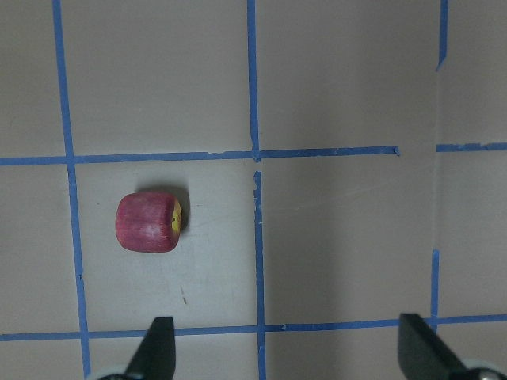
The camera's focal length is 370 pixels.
Distance from the claw tips to the red apple is estimated at 30.0 cm.
